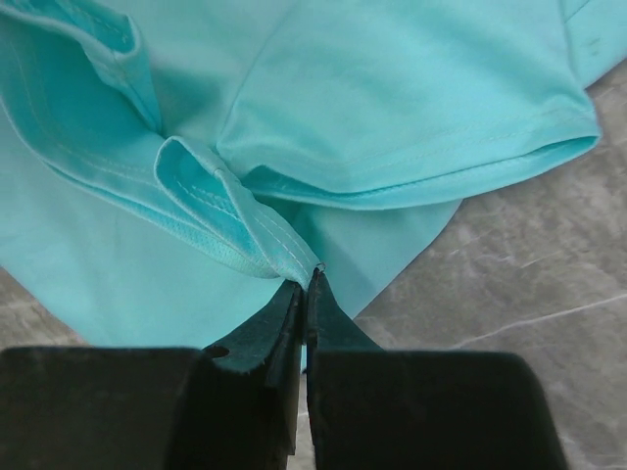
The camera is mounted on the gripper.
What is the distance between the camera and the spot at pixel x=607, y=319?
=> 0.20 m
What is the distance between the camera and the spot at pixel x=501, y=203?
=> 0.20 m
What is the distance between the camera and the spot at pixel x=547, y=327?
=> 0.20 m
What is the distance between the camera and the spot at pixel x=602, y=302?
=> 0.20 m
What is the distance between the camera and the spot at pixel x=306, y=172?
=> 0.19 m
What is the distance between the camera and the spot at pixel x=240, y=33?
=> 0.18 m
